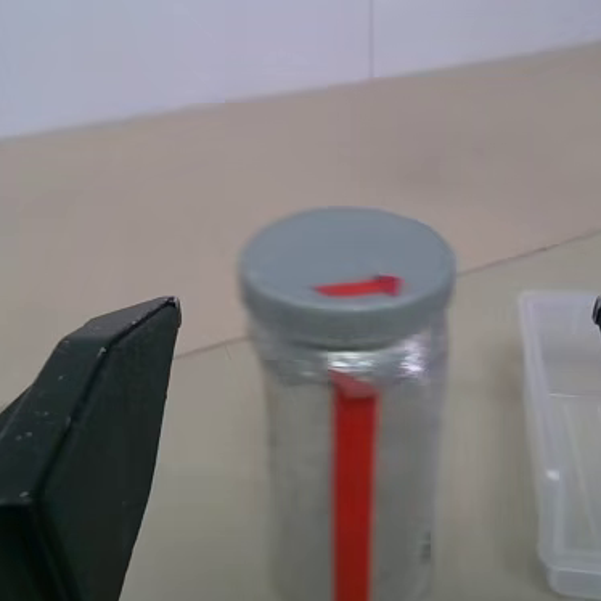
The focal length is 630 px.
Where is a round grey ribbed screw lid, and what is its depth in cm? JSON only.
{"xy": [344, 278], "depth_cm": 14.2}
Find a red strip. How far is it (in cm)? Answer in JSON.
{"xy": [354, 396], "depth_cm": 14.4}
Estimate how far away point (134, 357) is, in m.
0.081
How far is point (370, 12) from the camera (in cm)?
65.3
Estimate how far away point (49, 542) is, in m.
0.061
